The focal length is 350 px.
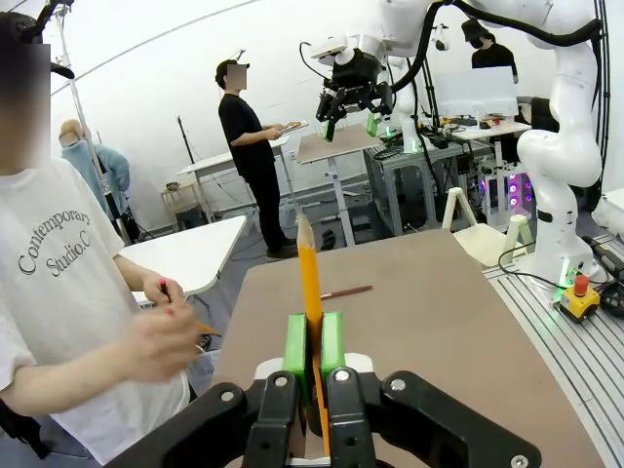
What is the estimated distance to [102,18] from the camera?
3468mm

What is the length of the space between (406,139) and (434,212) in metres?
0.589

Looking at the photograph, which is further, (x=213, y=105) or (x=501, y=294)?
(x=213, y=105)

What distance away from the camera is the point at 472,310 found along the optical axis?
647 mm

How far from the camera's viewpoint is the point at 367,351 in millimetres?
629

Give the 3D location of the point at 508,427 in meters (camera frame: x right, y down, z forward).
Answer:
(0.276, 0.263, 0.402)

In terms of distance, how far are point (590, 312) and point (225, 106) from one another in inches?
100.43

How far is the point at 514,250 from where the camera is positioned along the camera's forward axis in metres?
1.017

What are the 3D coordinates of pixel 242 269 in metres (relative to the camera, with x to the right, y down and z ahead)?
(-0.675, 0.252, 3.238)

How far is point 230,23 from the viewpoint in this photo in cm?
364.9

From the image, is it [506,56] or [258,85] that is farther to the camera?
[258,85]

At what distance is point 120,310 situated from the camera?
1.894ft

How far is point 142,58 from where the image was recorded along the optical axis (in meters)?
3.764

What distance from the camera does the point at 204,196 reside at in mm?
4042

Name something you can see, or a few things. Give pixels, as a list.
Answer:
- orange-yellow pencil (310, 279)

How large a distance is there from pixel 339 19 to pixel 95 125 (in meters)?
3.550

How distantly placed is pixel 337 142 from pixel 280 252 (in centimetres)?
109.4

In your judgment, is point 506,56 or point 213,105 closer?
point 506,56
